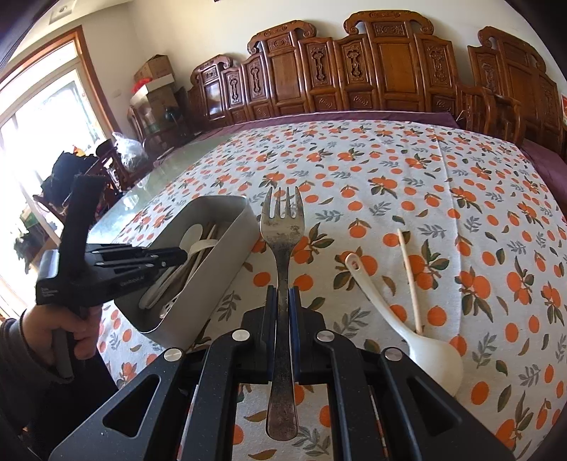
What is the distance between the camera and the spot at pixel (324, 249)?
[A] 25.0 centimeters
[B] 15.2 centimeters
A

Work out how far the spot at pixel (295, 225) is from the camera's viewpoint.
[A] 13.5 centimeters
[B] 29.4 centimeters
A

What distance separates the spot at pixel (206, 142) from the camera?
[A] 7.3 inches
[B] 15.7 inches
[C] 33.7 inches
C

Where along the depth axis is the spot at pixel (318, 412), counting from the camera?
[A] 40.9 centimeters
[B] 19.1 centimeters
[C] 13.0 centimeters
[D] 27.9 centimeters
C

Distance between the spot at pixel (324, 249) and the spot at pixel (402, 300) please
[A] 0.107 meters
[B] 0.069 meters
A

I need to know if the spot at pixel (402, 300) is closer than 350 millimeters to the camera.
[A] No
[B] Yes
B

